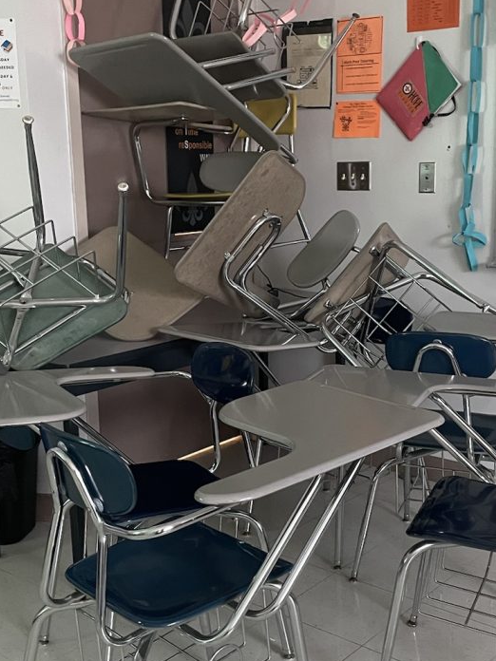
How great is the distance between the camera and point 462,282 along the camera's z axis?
11.3 feet

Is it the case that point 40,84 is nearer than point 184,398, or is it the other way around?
point 40,84

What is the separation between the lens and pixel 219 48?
3110 mm

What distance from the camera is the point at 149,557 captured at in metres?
1.96

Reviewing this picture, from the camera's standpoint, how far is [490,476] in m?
2.52

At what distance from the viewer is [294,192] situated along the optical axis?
2883mm

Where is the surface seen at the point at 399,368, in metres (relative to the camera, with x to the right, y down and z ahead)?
(0.49, 0.12, 2.77)

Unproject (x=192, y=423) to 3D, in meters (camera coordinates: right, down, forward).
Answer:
(-0.25, 0.42, 3.89)

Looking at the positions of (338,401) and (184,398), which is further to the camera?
(184,398)

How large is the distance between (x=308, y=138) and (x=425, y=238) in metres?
0.73

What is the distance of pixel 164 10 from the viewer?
3.58 metres

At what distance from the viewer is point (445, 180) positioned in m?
3.43

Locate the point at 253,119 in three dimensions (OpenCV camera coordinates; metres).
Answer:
(0.02, -0.72, 2.95)

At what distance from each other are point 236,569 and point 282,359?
2.25 m

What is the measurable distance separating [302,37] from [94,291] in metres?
1.68

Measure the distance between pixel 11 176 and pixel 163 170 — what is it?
759 mm

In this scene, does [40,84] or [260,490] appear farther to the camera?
[40,84]

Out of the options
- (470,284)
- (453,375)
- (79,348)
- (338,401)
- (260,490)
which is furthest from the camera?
(470,284)

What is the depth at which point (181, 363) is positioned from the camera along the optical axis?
3.06 metres

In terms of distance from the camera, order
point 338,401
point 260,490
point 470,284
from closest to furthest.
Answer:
point 260,490 → point 338,401 → point 470,284

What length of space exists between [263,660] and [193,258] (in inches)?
47.9

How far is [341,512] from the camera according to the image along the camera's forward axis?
3027 millimetres

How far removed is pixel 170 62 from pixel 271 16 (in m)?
1.26
